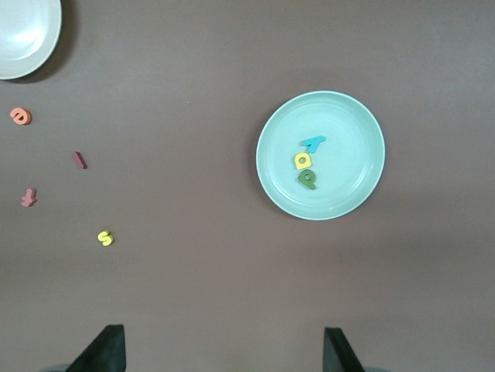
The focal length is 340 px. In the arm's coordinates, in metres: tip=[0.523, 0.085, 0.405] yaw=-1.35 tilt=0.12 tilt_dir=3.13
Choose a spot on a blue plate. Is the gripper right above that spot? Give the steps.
Blue plate: at (347, 161)
Where the gripper would land: (247, 189)
Error right in the picture ≈ 0.161 m
Error up in the picture ≈ 0.046 m
Picture right, in the arm's axes = (cos(yaw), sin(yaw)) = (cos(-1.35), sin(-1.35)) = (0.219, -0.976)
Picture up, in the arm's axes = (-sin(yaw), cos(yaw)) = (0.976, 0.219)
Move = error right × picture right + error up × picture up = 0.161 × (0.219, -0.976) + 0.046 × (0.976, 0.219) = (0.080, -0.147) m
Goal = tip + move = (0.523, 0.085) + (0.080, -0.147) = (0.603, -0.062) m
Length of the move = √(0.080² + (-0.147)²) = 0.167 m
Lined up (within 0.02 m)? 0.167 ≥ 0.02, so no
